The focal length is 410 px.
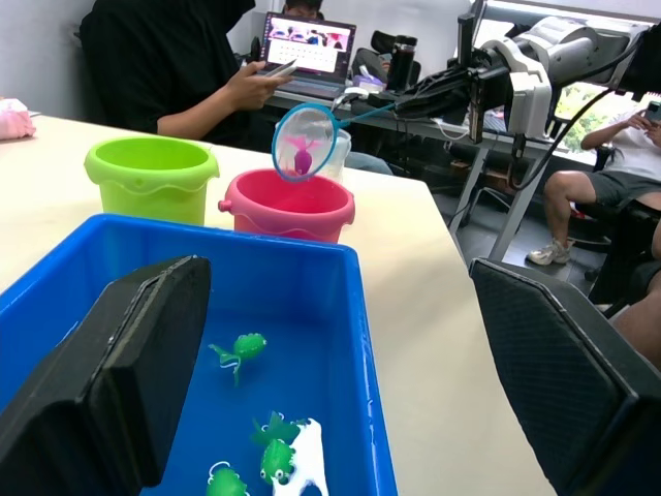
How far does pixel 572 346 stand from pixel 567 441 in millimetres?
16

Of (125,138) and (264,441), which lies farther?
(125,138)

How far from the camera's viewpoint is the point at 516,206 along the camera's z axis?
1.318 meters

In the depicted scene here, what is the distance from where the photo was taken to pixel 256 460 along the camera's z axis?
0.209 meters

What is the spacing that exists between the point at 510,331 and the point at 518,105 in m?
0.282

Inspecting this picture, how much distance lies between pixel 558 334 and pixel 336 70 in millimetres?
1412

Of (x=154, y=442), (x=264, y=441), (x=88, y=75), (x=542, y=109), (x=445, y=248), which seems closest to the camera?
(x=154, y=442)

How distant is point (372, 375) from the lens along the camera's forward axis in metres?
0.197

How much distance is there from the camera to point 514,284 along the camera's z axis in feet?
0.256

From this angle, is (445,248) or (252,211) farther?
(445,248)

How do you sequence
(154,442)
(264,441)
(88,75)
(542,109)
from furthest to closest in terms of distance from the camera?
(88,75), (542,109), (264,441), (154,442)

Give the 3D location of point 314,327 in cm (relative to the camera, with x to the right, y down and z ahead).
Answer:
(-1.0, 6.1, 31.6)

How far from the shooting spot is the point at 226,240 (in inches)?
11.53

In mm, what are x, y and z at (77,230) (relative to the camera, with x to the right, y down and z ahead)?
(-165, -11, 268)

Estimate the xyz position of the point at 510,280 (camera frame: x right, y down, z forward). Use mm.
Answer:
(36, 6, 80)

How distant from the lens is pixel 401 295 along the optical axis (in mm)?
401

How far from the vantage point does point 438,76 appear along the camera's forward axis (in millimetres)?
347

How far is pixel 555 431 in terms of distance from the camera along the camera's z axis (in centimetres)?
6.6

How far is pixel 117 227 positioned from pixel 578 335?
0.295 meters

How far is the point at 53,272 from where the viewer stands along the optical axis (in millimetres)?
231

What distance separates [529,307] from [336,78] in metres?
1.402

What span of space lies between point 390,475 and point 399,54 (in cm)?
140.7

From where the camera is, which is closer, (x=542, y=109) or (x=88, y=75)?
(x=542, y=109)
